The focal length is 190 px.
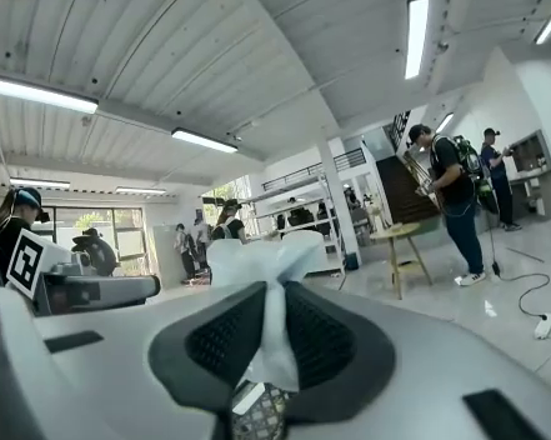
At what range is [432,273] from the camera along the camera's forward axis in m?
1.94

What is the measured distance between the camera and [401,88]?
2.40 m

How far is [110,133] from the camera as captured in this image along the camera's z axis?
2088 mm

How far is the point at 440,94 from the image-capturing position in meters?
2.29

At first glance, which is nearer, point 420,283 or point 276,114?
point 420,283

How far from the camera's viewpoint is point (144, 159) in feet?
10.25

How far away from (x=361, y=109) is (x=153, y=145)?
387.8 cm

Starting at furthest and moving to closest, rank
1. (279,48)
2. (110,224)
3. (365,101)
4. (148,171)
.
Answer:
(110,224) → (148,171) → (365,101) → (279,48)

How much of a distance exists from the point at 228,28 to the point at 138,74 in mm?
1072

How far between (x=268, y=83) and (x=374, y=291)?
2.96 meters

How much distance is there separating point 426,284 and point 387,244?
1498 mm

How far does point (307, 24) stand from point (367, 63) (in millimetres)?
1040

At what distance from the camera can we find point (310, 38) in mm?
1409

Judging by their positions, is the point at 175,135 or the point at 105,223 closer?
the point at 175,135

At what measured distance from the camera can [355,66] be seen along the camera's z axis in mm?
1887

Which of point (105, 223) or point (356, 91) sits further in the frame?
point (105, 223)

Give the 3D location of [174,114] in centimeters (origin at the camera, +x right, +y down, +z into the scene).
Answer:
(-143.9, -143.5, 220.5)

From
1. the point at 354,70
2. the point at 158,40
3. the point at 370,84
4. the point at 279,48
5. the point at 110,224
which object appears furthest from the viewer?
the point at 110,224

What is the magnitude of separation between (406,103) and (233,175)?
13.955 feet

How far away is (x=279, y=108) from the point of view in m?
2.47

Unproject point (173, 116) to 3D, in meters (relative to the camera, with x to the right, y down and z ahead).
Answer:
(-1.475, -1.418, 2.240)

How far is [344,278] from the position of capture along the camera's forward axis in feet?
9.62

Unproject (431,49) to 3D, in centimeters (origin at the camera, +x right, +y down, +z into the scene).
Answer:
(218.5, -226.8, 147.7)
